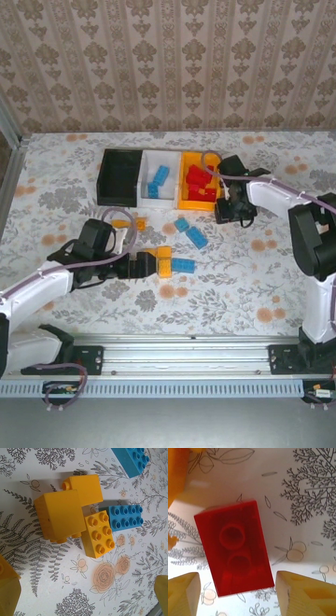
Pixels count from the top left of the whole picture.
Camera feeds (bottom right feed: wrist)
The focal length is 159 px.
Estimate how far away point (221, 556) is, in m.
0.085
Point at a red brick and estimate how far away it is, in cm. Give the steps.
Location: (235, 547)
Edge pixels: (224, 507), (242, 592)
Size in pixels = √((242 − 224)² + (592 − 507)²) = 87 px
Actual size ≈ 4.7 cm
Distance from the camera = focal length × actual size ÷ size in pixels = 159 × 4.7 ÷ 87 = 8.6 cm
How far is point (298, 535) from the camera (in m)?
0.102
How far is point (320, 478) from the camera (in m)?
0.095
